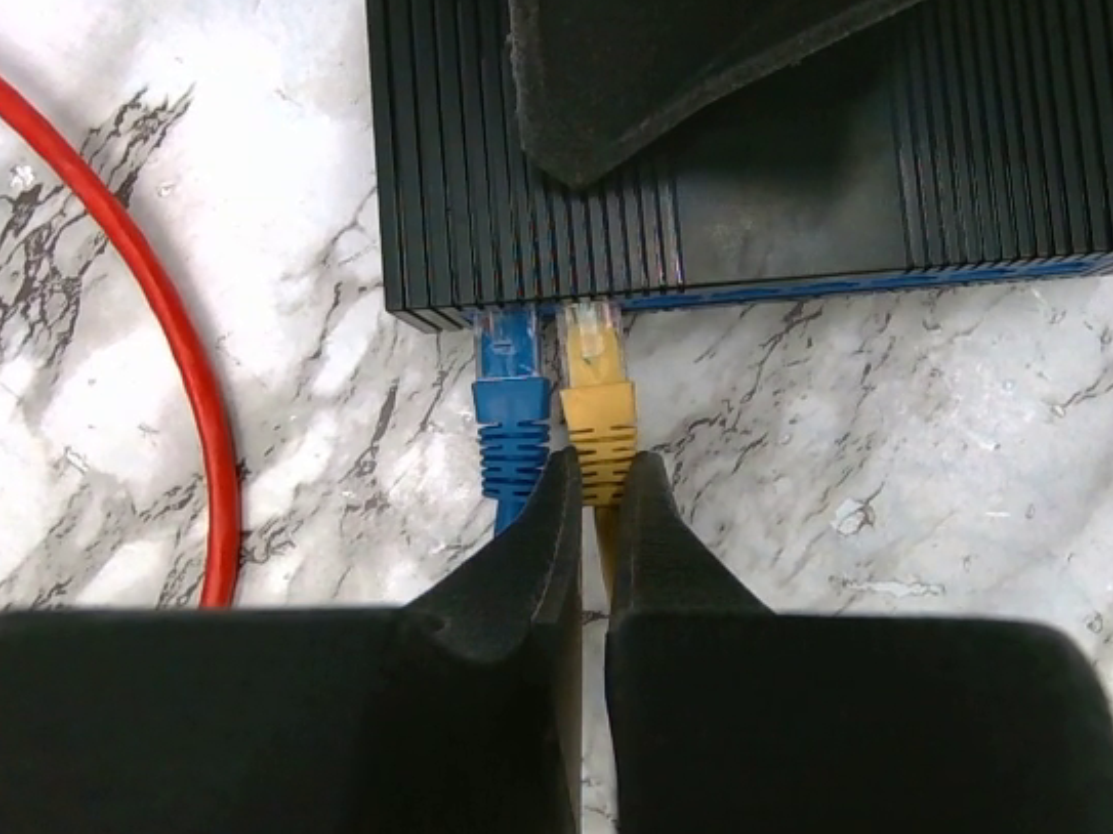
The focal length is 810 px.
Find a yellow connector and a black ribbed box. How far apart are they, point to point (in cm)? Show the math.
Yellow connector: at (597, 400), depth ≈ 14.3 cm
Black ribbed box: at (995, 136), depth ≈ 13.4 cm
Offset across the image ≈ 8.1 cm
Depth offset = 14.3 - 13.4 = 0.9 cm
Straight-line distance = √(offset across the image² + depth offset²) = √(8.1² + 0.9²) = 8.1 cm
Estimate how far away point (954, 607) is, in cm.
16.8
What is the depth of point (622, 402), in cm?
14.3
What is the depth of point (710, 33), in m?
0.107
